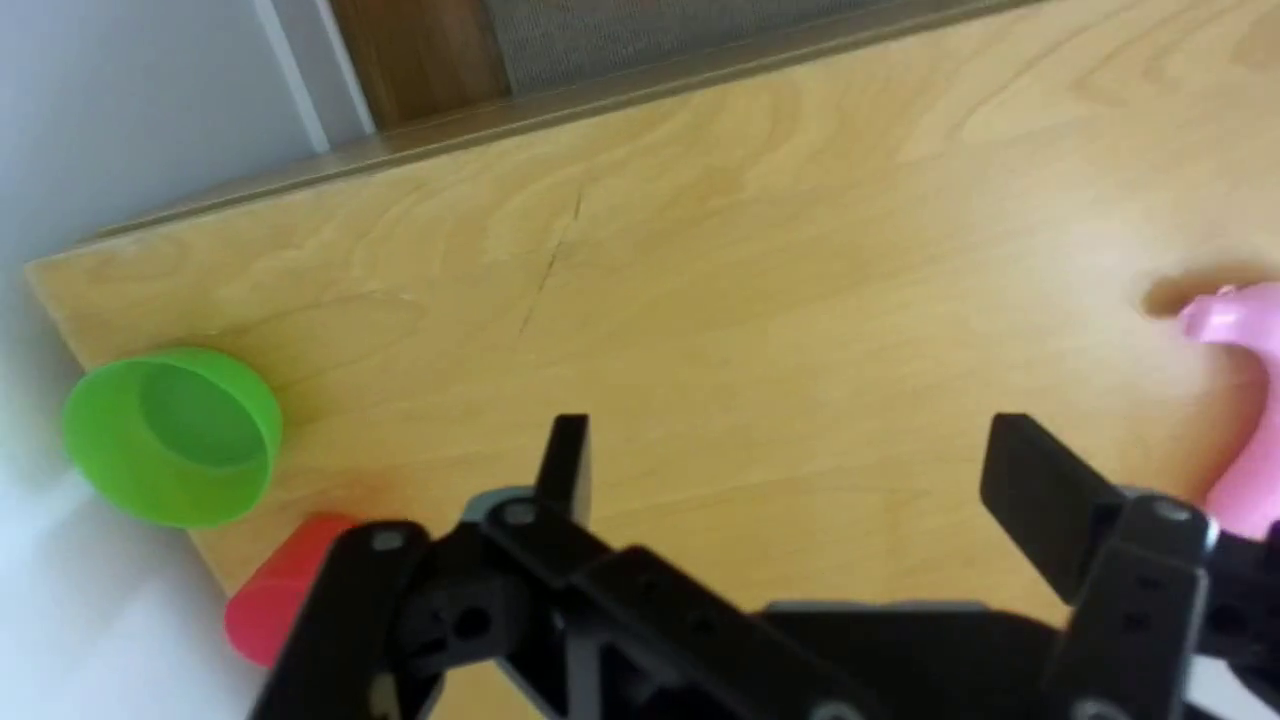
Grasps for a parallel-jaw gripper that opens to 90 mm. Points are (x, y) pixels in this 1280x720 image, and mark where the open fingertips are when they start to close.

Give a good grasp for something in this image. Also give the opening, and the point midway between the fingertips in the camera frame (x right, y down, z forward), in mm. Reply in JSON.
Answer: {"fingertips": [[223, 397], [271, 340]], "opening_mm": 55, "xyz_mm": [-245, 4, 454]}

